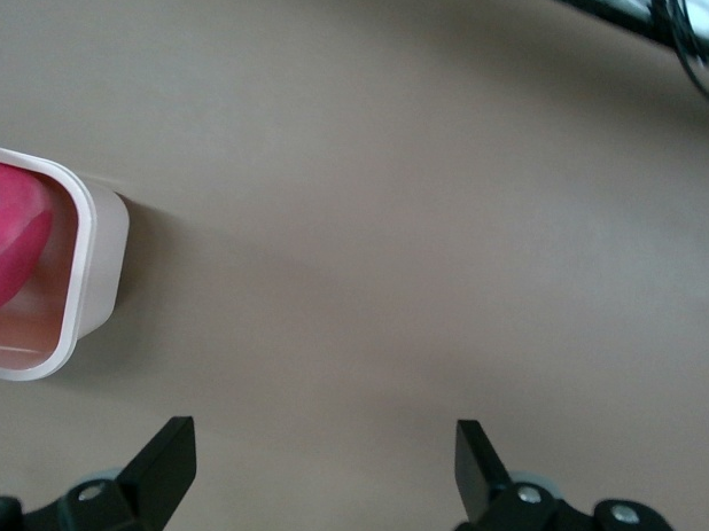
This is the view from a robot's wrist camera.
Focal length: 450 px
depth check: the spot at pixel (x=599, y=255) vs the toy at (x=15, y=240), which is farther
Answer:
The spot at pixel (x=599, y=255)
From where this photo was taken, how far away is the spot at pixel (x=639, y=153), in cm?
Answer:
59.6 cm
